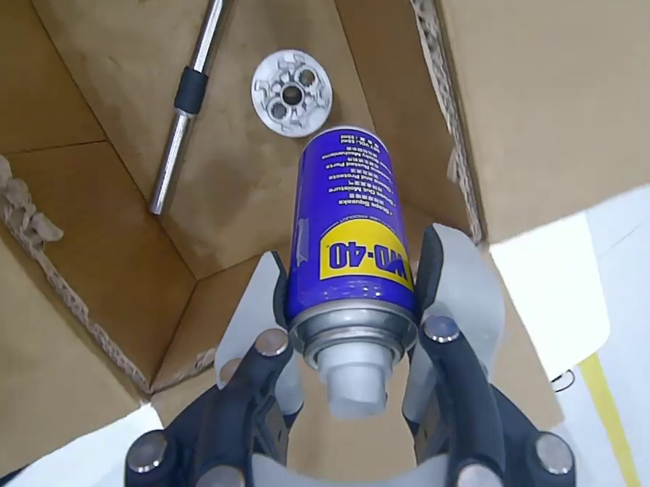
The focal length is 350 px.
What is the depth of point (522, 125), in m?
0.196
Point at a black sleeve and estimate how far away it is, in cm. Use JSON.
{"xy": [198, 79], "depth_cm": 27.3}
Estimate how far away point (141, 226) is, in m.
0.286
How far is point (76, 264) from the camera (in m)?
0.197
